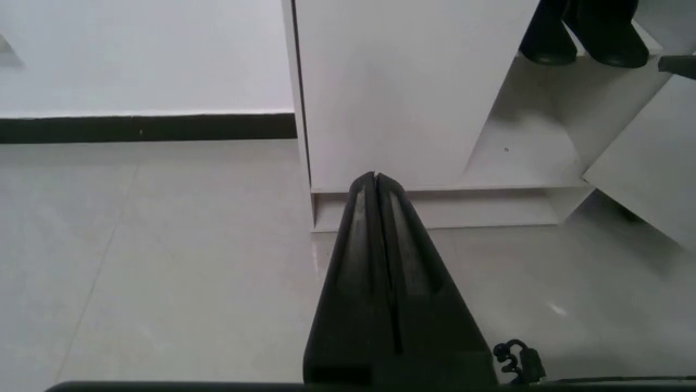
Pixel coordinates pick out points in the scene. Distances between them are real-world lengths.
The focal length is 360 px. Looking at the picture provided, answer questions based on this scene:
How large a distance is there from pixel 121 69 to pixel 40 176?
33.1cm

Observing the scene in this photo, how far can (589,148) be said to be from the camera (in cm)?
65.6

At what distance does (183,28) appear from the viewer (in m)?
0.685

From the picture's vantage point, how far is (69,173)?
0.824 meters

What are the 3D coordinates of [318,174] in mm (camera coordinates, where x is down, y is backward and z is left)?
(-45, -599, 45)

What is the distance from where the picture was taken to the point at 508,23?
41.0 cm

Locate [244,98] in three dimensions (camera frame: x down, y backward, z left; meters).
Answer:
(-0.236, -0.815, 0.232)

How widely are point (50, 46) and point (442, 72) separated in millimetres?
760

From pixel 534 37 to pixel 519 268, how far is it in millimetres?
450

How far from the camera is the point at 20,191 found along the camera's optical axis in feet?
2.605

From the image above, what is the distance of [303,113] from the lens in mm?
493

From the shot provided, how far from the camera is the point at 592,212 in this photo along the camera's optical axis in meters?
0.820

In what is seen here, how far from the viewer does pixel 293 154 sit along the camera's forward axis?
873mm

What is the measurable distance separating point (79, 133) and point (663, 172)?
1.187 meters

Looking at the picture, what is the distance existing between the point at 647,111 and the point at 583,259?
0.346m

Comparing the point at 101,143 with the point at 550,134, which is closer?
the point at 550,134

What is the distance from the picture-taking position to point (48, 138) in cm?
85.5

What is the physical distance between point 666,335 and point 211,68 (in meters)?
1.048

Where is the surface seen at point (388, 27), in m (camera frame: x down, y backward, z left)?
(-0.199, -0.405, -0.050)

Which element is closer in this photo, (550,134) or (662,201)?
(662,201)

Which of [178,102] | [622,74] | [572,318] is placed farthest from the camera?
[178,102]

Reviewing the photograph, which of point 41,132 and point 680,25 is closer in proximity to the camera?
point 680,25

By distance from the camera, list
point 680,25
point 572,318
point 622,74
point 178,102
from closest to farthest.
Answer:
point 680,25
point 622,74
point 572,318
point 178,102
